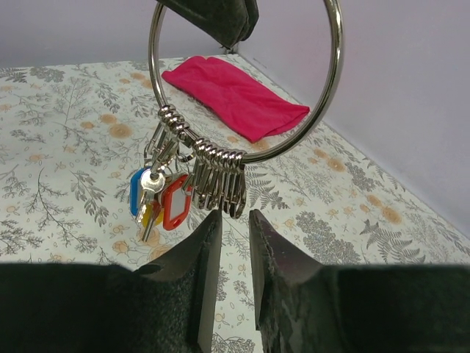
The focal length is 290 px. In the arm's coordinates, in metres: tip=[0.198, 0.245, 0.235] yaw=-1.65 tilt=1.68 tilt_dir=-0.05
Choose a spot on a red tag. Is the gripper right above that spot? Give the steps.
Red tag: at (177, 202)
Where the gripper would land: (236, 215)
Error right in the picture ≈ -0.032 m
Error up in the picture ≈ 0.023 m
Picture right, in the arm's axes = (cos(yaw), sin(yaw)) = (cos(-1.65), sin(-1.65)) = (-0.079, -0.997)
Picture up, in the arm's axes = (-sin(yaw), cos(yaw)) = (0.997, -0.079)
Move = error right * picture right + error up * picture up = -0.032 * (-0.079, -0.997) + 0.023 * (0.997, -0.079) = (0.025, 0.030) m
Target = tip + move = (0.198, 0.245) + (0.025, 0.030) = (0.223, 0.275) m
Distance to move = sqrt(0.025^2 + 0.030^2) = 0.039 m
Lined up (within 0.02 m)? 0.039 >= 0.02, so no
